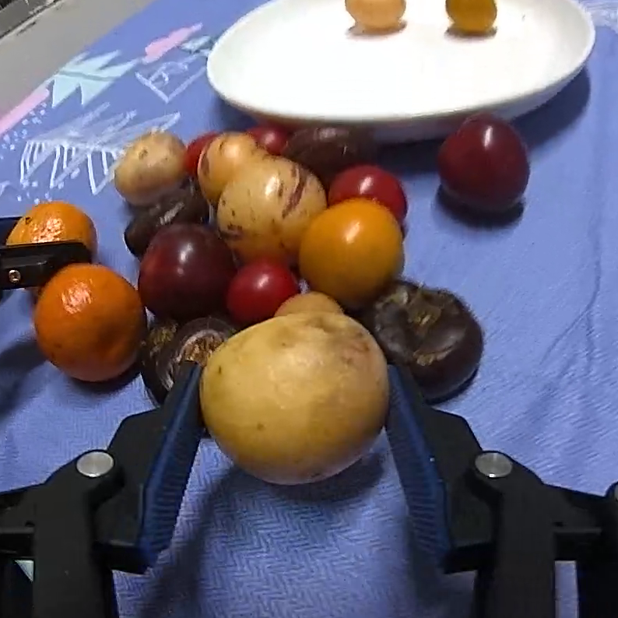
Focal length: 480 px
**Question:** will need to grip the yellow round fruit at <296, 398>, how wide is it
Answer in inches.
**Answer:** I'd put it at 1.7 inches.

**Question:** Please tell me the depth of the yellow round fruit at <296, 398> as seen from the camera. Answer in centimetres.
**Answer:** About 9.6 centimetres from the camera.

